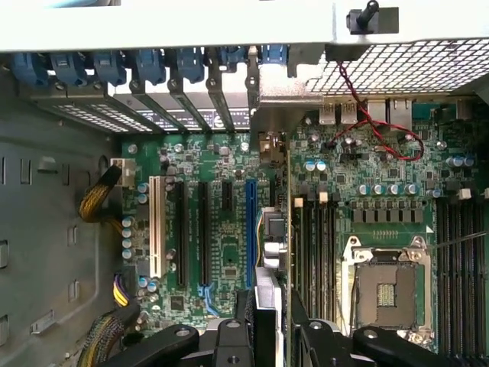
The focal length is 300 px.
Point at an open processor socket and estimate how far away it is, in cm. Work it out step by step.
Location: (385, 286)
Opposite edges: (341, 291), (431, 291)
Apparent size = 431 - 341 = 90 px
Physical size ≈ 7.8 cm
Depth = focal length × physical size / apparent size = 300 × 7.8 / 90 = 26.0 cm
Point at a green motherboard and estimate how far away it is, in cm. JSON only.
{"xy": [221, 260], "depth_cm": 26.6}
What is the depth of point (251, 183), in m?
0.256
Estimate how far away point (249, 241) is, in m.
0.259
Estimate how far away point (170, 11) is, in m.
0.115
